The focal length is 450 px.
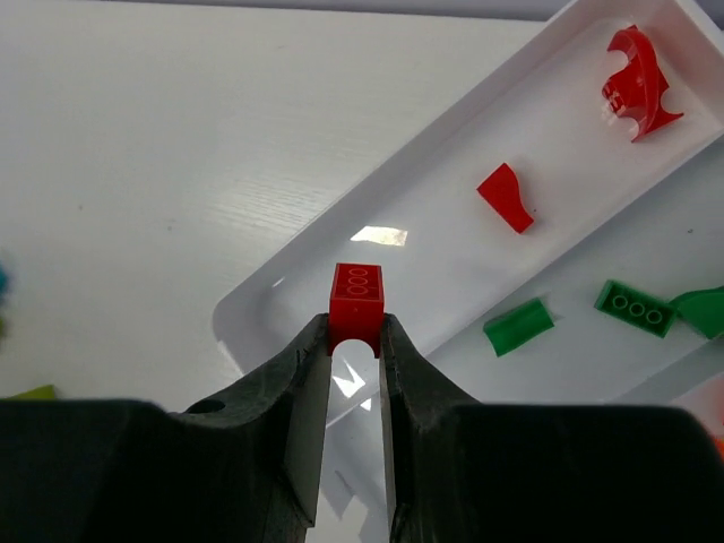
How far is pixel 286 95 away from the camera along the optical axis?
10.55 inches

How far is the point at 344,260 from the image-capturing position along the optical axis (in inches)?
10.35

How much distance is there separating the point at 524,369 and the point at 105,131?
0.316 metres

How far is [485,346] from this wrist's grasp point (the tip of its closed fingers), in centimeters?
11.6

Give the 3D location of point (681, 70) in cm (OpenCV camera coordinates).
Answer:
(14.4, -9.2, 20.3)

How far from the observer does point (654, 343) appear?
0.217 m

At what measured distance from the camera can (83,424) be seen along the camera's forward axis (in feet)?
0.108

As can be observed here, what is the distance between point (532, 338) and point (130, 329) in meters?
0.269

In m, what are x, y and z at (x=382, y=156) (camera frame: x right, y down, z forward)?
(0.007, -0.064, 0.253)

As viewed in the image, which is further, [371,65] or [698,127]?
[371,65]

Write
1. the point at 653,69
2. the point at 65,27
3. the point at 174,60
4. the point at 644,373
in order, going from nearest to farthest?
the point at 653,69 → the point at 644,373 → the point at 174,60 → the point at 65,27

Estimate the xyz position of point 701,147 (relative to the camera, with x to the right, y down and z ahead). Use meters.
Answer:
(0.152, -0.056, 0.202)

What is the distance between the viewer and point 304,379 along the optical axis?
91 mm

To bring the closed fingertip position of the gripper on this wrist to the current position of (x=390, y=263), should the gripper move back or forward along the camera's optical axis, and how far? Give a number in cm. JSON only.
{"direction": "forward", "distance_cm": 10.5}

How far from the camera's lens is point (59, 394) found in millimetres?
340

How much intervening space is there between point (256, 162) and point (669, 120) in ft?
0.725

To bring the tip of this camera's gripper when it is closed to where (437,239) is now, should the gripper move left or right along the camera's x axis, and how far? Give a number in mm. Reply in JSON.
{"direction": "right", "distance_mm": 42}

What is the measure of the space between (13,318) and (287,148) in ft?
0.891

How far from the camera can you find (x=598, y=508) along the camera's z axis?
29 mm

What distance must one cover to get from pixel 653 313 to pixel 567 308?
3.8cm

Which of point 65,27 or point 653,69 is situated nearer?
point 653,69

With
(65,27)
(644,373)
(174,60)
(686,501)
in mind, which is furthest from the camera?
(65,27)

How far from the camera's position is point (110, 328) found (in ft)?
1.053

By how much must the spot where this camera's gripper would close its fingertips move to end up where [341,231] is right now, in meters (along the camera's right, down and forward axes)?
(-0.012, -0.041, 0.111)

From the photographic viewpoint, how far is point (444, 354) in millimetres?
247

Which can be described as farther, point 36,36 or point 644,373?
point 36,36

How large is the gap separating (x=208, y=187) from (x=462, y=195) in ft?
0.533
